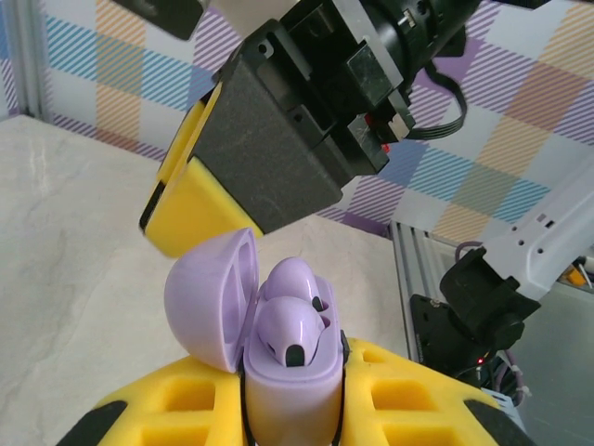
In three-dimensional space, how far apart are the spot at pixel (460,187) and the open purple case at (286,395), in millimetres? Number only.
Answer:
695
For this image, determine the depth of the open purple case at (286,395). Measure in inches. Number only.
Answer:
2.5
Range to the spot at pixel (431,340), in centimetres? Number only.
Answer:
45.0
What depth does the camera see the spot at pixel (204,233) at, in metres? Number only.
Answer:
0.122
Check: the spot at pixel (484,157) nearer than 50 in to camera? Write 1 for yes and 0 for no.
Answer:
1
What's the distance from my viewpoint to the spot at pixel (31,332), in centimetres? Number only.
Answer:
33.9
